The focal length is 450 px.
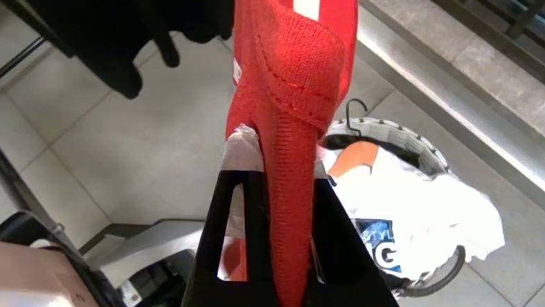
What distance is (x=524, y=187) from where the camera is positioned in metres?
1.097

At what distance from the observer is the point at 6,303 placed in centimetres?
28.0

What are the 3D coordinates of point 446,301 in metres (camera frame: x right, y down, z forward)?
(0.394, 0.339, 1.072)

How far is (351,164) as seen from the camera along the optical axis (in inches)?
34.73

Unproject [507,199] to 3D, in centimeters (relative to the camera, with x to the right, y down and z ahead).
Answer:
(54.9, 10.9, 112.4)

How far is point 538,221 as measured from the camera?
110.4 centimetres

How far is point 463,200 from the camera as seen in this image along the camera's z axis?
76.7cm

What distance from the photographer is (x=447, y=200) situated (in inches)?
30.04

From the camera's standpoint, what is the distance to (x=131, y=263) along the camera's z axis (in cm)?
92.2

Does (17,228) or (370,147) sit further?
(370,147)

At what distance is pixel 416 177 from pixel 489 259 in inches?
16.13

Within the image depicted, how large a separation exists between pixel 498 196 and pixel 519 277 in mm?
186

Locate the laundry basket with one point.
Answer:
(395, 129)

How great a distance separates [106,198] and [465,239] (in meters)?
0.912

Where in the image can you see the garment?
(290, 89)

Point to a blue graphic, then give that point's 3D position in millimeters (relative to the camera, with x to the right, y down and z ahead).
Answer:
[377,233], at (182, 143, 829)

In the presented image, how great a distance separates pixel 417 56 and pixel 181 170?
676mm

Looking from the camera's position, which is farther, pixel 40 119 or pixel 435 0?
pixel 40 119

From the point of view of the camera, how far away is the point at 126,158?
1283mm

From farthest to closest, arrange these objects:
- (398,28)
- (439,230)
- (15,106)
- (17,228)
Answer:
1. (15,106)
2. (398,28)
3. (439,230)
4. (17,228)
